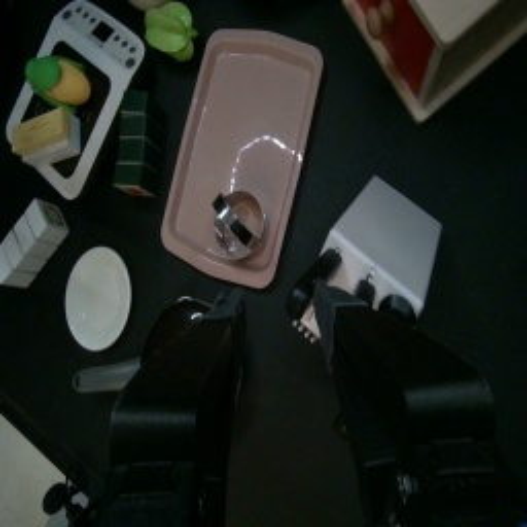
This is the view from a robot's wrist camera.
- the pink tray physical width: 14.7 centimetres
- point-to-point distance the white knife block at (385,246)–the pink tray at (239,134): 22.3 centimetres
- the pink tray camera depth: 38.5 centimetres
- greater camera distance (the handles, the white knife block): the white knife block
